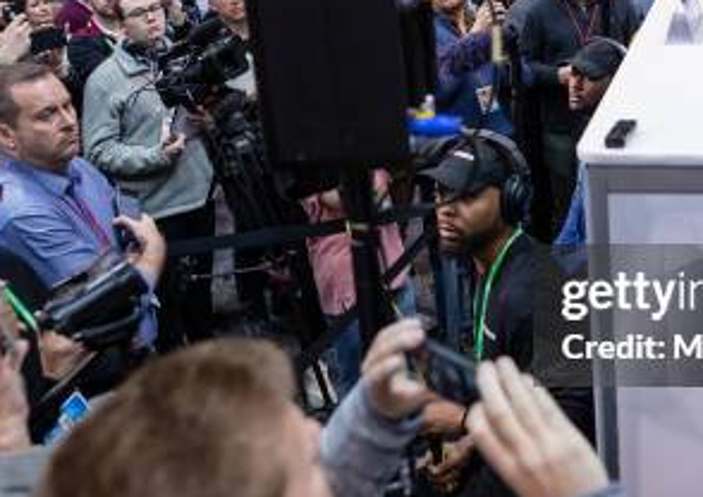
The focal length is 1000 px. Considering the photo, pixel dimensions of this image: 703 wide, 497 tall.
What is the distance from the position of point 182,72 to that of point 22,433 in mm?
1472

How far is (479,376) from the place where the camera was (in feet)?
3.29

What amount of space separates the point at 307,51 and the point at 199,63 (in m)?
1.29

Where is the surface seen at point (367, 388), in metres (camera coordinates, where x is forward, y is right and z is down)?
(1.22, 0.02, 0.16)

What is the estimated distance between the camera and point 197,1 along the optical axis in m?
5.62

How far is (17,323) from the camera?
1824 mm

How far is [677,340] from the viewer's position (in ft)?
6.12

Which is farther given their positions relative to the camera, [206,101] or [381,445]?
[206,101]

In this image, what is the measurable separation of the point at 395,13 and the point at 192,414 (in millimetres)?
640

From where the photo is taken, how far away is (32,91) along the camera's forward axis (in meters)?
2.55

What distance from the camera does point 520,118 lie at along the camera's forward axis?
3.94 meters

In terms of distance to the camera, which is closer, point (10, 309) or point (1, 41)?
point (10, 309)

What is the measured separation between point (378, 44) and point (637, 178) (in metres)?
0.65

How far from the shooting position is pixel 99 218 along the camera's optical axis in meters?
2.74

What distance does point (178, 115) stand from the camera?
3.31 metres

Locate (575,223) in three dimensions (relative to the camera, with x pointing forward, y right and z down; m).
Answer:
(2.40, 0.54, -0.06)

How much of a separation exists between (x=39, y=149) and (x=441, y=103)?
1458 mm

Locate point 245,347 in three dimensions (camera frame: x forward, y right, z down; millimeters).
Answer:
(996, -102, 95)

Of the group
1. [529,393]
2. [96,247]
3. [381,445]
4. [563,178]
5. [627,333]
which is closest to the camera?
[529,393]

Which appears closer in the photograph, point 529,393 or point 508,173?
point 529,393

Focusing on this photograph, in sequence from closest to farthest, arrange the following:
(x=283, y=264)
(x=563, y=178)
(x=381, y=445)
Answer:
1. (x=381, y=445)
2. (x=283, y=264)
3. (x=563, y=178)

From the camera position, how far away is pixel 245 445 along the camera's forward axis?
0.88m

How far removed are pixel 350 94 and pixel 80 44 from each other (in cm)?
293
